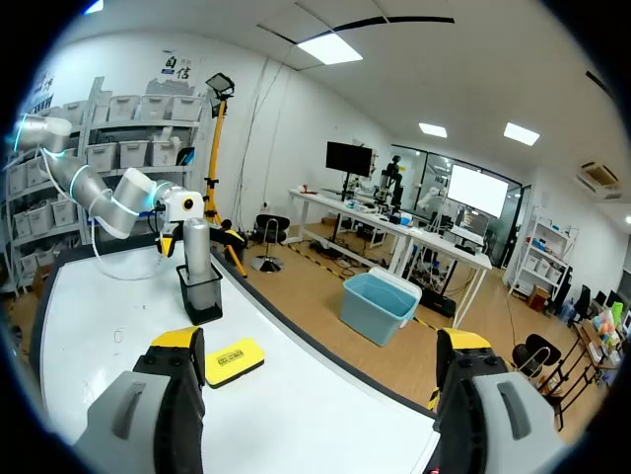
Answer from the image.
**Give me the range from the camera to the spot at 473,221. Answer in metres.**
1.66

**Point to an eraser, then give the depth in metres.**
235,362, 0.26 meters

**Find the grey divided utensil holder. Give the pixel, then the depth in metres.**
no grey divided utensil holder in view

